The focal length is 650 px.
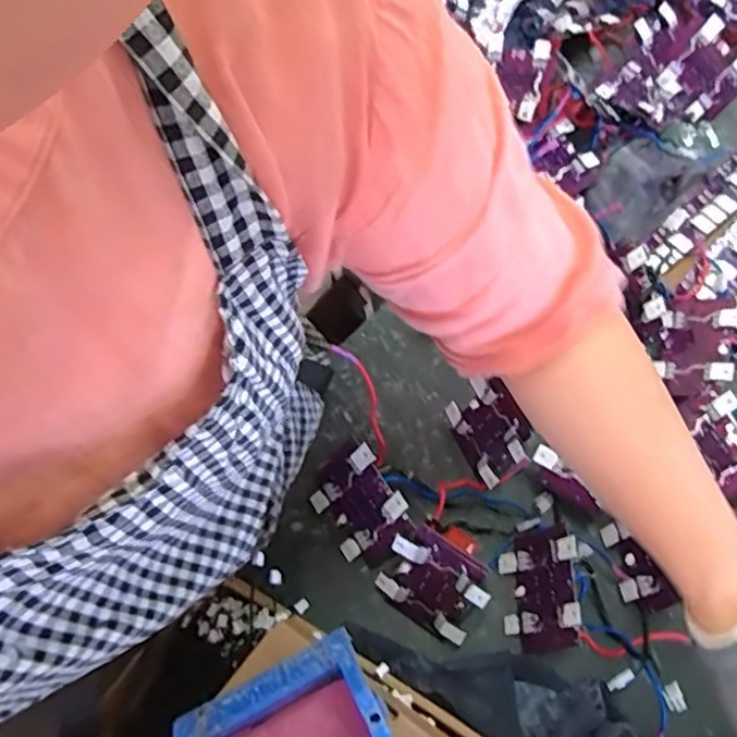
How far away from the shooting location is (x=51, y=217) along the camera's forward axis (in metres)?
0.195

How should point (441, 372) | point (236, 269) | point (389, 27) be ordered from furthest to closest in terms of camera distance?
point (441, 372) > point (236, 269) > point (389, 27)

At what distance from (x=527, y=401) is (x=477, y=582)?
0.171 metres

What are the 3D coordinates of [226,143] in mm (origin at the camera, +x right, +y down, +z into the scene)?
(-38, -63, 203)

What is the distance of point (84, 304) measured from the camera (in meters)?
0.213

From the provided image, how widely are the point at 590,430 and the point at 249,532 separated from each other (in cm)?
20.5

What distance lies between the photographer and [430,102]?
0.240 meters

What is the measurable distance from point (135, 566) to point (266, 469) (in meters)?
0.095

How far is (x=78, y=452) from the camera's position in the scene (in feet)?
0.798

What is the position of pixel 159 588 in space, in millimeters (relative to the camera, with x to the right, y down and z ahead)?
(-99, 109, 332)

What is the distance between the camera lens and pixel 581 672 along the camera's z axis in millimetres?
506

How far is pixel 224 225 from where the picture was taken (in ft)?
0.744

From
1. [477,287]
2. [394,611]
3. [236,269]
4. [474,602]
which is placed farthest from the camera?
[394,611]

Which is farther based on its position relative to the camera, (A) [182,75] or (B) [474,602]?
(B) [474,602]

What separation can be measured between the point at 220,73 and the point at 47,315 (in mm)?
83

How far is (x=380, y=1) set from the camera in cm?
21.4

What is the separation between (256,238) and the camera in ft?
0.784

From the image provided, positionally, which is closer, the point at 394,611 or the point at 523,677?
the point at 523,677

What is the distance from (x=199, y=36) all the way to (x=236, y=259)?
70mm

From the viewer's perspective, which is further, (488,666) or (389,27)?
(488,666)

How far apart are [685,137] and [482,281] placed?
61.9 centimetres

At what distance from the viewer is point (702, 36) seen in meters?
0.732

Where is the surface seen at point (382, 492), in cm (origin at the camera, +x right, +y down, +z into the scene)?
(1.5, 10.8, 55.2)
